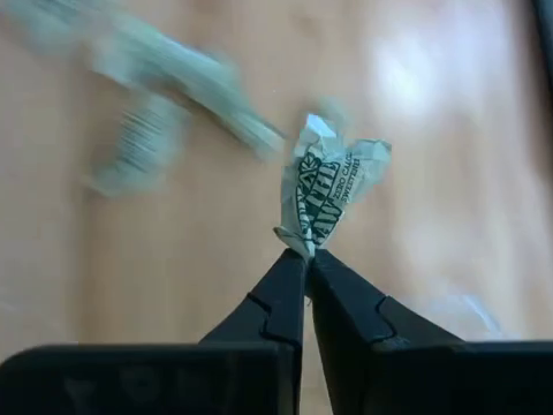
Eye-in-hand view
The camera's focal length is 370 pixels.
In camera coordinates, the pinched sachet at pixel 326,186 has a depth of 11 centimeters.
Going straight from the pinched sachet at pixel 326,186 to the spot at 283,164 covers 10 centimeters.
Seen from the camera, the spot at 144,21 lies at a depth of 18 centimeters.
